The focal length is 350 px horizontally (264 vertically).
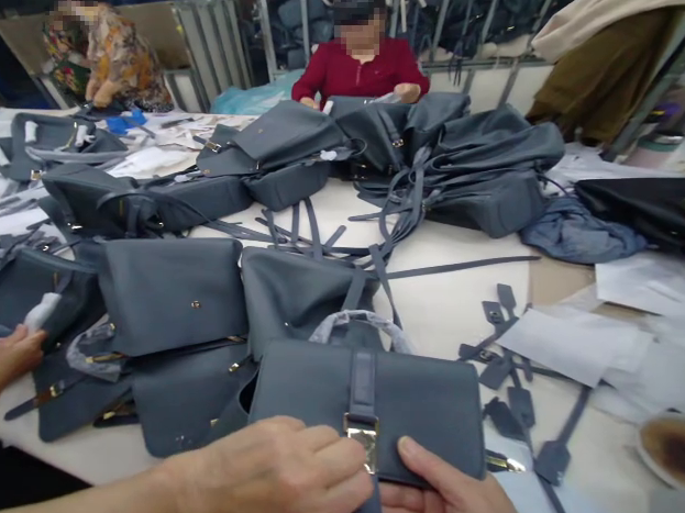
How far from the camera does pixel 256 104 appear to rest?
1823 millimetres

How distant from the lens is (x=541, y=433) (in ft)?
1.816

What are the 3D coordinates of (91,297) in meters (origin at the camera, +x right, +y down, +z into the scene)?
(-0.504, 0.110, 0.637)

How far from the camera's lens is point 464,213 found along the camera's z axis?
0.854m

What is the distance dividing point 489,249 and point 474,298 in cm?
18.2

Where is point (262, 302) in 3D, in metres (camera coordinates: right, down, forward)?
(-0.125, 0.092, 0.529)

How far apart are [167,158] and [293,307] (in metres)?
1.003

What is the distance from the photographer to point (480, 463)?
0.294 meters

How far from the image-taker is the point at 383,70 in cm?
136.1

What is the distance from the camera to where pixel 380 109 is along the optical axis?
2.995ft

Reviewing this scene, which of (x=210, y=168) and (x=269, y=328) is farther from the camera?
(x=210, y=168)

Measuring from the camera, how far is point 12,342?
1.746 feet

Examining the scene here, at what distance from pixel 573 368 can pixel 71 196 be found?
3.326 feet

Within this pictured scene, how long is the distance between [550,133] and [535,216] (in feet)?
0.831

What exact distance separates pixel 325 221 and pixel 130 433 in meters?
0.675

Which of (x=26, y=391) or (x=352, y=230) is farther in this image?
(x=352, y=230)

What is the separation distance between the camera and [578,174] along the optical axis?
103.6 cm

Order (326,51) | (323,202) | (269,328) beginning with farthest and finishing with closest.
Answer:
(326,51), (323,202), (269,328)

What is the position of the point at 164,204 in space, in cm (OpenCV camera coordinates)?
(-44.8, -17.5, 80.2)

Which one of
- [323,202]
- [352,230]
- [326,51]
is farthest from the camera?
[326,51]

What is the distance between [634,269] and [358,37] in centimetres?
131.5

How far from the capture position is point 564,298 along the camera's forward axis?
740 mm
